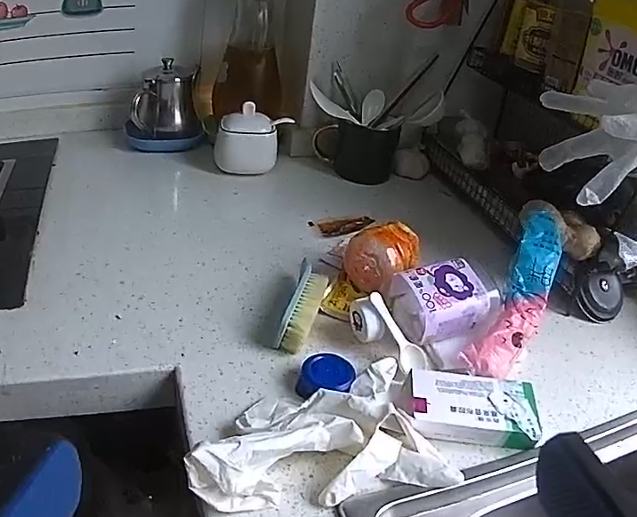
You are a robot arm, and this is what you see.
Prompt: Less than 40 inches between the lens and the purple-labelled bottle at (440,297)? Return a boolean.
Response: true

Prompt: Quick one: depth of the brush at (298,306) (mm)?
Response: about 454 millimetres

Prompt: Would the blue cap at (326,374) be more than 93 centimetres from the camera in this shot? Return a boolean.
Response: false

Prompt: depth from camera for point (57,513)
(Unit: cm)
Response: about 8.9 centimetres

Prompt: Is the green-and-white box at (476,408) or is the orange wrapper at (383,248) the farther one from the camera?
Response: the orange wrapper

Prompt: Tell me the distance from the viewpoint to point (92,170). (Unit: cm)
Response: about 69.4 centimetres

